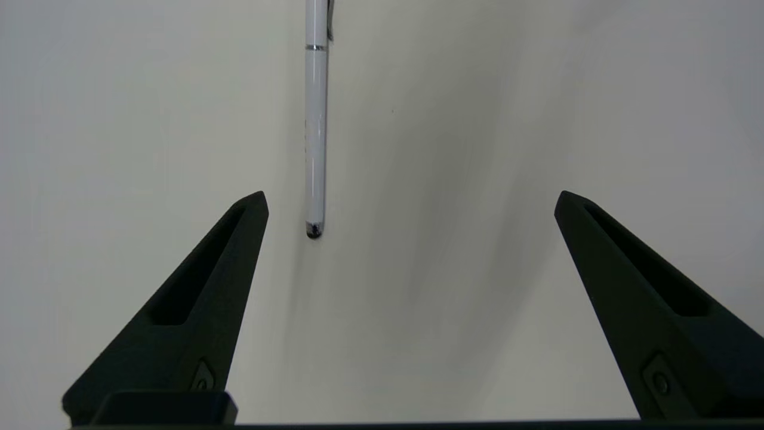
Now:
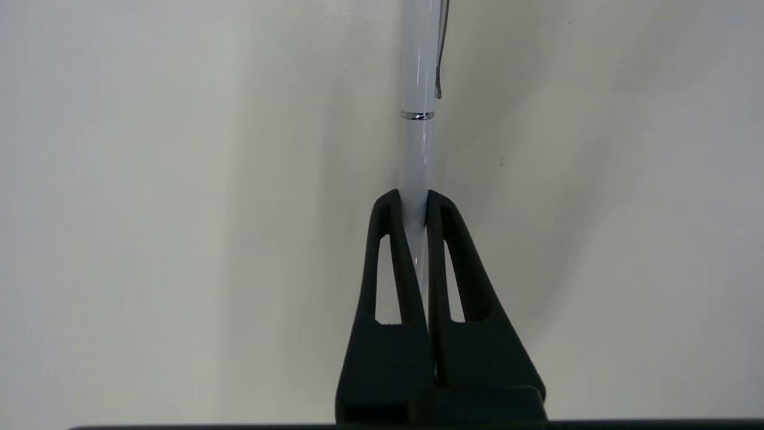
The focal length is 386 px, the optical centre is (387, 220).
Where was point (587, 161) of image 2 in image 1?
[458, 103]
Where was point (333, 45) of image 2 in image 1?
[261, 22]
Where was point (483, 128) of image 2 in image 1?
[377, 81]
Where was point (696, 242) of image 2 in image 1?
[555, 166]
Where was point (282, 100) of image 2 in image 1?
[226, 66]
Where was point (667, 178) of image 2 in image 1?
[521, 114]
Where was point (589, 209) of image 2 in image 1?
[468, 142]
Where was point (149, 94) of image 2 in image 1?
[126, 65]
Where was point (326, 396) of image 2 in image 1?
[281, 331]
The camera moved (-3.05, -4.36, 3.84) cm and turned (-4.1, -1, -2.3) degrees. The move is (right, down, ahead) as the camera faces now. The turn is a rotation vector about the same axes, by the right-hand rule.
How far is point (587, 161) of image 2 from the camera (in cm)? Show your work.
In image 1: (458, 103)
Lens distortion: small
With the camera's turn undone = (458, 103) rotated by (4.1, 1, 2.3) degrees = (472, 75)
Shift in x = 472 - 587 = -115 px
Pixels from centre = 472 - 387 = 85 px
Depth = (focal length * move right - pixels from centre * move ahead) / shift = (386 * (-3.05) - 85 * 3.84) / (-115) = (-1177.3 - 326.4) / (-115) = -1503.7 / (-115) = 13.1 cm
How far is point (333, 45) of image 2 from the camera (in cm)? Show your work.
In image 1: (261, 22)
Lens distortion: small
With the camera's turn undone = (261, 22) rotated by (4.1, 1, 2.3) degrees = (272, -18)
Shift in y = -18 - 45 = -63 px
Pixels from centre = -18 - 220 = -238 px
Depth = (focal length * move down - pixels from centre * move ahead) / shift = (386 * (-4.36) - (-238) * 3.84) / (-63) = (-1682.96 - (-913.92)) / (-63) = -769.04 / (-63) = 12.2 cm
